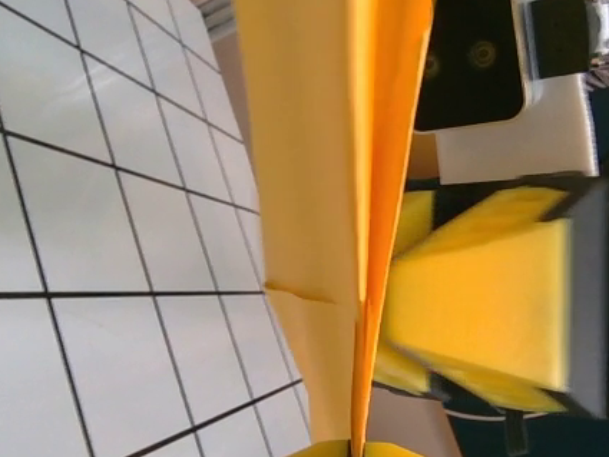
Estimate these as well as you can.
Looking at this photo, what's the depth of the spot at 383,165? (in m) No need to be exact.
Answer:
roughly 0.08 m
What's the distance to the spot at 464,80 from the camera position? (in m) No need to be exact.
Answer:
roughly 0.17 m
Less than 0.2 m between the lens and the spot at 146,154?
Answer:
no
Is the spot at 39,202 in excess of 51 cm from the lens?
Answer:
no
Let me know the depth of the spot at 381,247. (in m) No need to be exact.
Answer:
roughly 0.08 m
